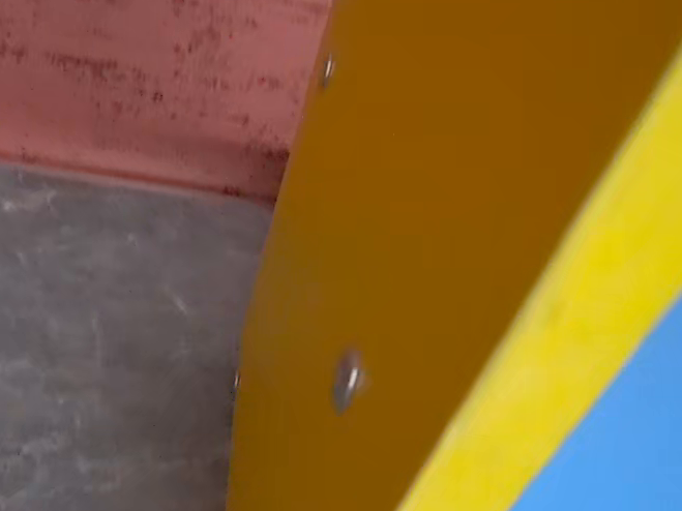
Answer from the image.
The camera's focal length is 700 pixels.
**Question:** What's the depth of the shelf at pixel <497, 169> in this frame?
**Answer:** 94mm.

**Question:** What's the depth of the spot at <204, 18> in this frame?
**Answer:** 404mm.

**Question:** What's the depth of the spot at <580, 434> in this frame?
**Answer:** 133mm.

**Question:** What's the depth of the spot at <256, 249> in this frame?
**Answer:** 398mm.

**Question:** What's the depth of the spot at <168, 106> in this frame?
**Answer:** 429mm.

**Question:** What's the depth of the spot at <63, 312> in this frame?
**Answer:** 318mm.

